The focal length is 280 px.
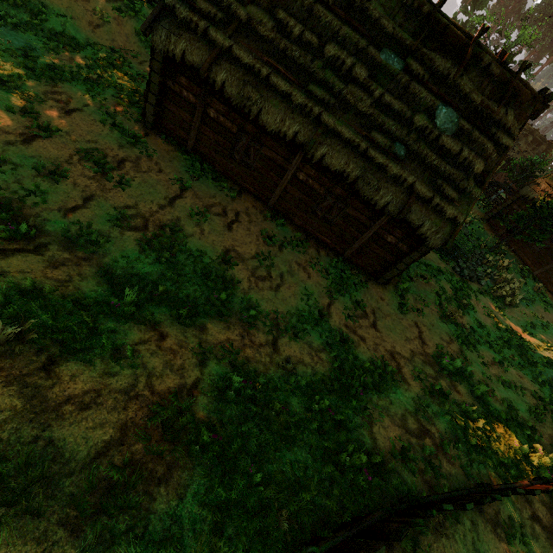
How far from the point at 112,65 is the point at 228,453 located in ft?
52.7

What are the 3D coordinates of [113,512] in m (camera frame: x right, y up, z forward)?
(-1.82, -2.64, 3.09)

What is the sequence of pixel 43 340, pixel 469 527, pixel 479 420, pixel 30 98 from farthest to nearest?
pixel 30 98
pixel 479 420
pixel 469 527
pixel 43 340

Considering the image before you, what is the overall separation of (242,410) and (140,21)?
18.8 m

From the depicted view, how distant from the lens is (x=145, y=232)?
831 centimetres

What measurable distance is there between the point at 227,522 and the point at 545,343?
1950 cm

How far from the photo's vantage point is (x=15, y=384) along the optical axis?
344 cm

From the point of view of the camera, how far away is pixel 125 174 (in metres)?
9.21

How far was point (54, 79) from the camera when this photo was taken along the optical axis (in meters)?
10.2

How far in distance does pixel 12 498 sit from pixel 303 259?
31.2ft

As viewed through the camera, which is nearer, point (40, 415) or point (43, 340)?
point (40, 415)

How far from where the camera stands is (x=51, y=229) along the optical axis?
707cm

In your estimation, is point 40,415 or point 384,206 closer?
point 40,415

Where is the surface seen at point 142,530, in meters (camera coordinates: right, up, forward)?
(-1.53, -2.89, 3.16)

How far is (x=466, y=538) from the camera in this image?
5.64 m

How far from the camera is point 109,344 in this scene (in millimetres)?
4836

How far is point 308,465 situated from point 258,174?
984cm

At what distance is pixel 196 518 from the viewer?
354 centimetres

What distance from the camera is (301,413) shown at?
19.8 feet

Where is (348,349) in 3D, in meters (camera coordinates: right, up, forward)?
(2.35, -2.38, 9.00)

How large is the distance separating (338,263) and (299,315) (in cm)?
356

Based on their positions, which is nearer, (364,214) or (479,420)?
(479,420)

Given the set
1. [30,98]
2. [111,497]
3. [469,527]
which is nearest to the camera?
[111,497]
